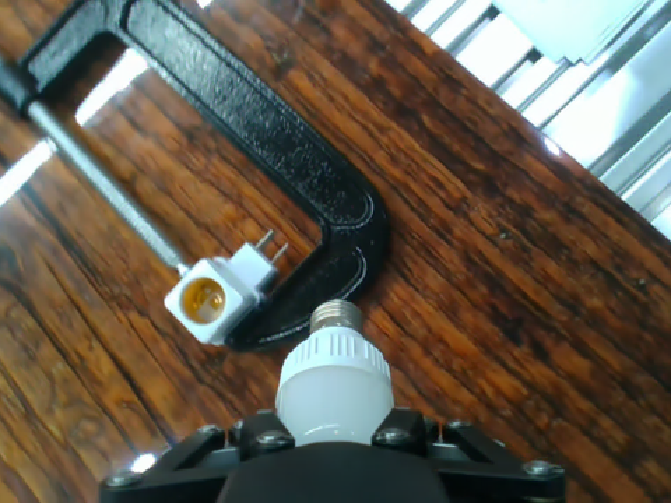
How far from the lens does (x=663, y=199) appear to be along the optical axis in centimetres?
37.9

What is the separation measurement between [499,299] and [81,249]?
0.948 ft

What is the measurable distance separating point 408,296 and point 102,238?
0.219 meters

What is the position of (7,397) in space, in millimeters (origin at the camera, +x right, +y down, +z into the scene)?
(-231, 103, 453)

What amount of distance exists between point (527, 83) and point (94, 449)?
37.7 centimetres

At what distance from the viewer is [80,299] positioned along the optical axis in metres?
0.448

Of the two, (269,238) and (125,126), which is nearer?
(269,238)

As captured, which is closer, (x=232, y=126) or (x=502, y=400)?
(x=502, y=400)

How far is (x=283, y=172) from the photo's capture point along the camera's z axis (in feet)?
1.350

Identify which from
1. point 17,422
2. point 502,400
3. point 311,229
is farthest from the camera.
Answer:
point 17,422

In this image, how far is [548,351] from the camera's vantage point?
0.384 metres

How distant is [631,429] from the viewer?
0.372 meters

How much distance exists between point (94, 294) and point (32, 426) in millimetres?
102

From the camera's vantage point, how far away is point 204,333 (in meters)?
0.380

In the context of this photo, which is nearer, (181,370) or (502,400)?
(502,400)

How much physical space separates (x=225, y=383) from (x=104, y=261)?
0.122 metres

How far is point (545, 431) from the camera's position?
0.381 meters

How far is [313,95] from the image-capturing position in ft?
1.395

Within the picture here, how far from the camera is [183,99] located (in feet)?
1.455

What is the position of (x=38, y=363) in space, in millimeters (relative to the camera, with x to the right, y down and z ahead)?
(-209, 79, 450)

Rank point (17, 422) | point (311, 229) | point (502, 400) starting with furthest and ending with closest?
point (17, 422)
point (311, 229)
point (502, 400)

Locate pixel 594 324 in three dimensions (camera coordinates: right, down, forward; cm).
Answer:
(15.6, 4.4, 38.0)

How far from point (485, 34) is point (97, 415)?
1.196 feet
